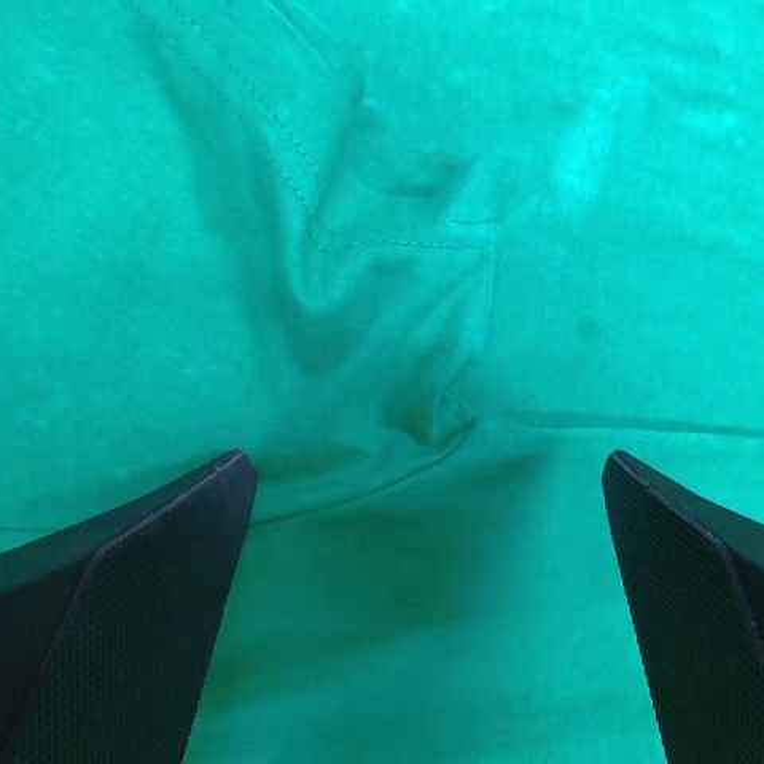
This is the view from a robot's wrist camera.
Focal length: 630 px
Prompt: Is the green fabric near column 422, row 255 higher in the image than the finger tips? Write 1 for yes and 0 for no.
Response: 1

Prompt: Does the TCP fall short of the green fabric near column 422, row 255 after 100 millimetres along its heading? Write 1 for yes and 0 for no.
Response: 0

